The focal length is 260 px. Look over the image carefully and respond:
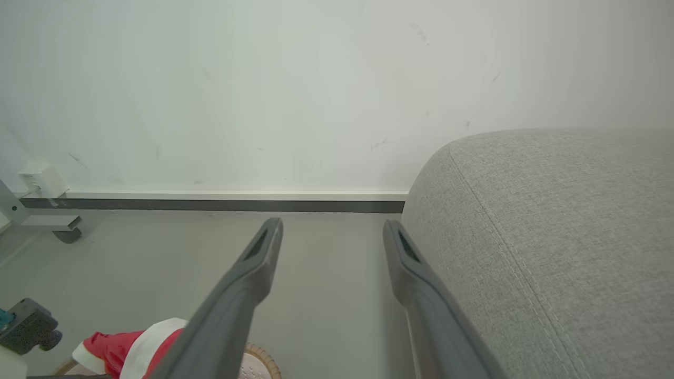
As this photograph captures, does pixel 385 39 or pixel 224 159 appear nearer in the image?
pixel 385 39

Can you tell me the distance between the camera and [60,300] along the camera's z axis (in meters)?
0.541

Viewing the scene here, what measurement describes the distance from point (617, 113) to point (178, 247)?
1.071 m

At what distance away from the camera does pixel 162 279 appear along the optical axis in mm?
582

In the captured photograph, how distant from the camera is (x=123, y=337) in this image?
319mm

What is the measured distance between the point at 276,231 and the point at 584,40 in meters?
0.673

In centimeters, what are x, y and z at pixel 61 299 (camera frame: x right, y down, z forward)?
(-62.2, 20.5, 54.3)

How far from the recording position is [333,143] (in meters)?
0.614

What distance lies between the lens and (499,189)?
236 millimetres

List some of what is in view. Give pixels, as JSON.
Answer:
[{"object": "socket", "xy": [39, 181]}]

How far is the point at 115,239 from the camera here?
27.15 inches

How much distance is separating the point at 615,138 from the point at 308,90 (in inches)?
19.35

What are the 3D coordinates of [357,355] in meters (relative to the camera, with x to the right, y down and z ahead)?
(0.037, 0.253, 0.440)

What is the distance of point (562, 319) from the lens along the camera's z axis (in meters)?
0.145

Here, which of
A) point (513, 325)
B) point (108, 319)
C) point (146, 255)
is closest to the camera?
point (513, 325)

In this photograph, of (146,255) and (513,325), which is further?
(146,255)

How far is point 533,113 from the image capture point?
1.749 feet

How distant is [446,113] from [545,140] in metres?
0.301
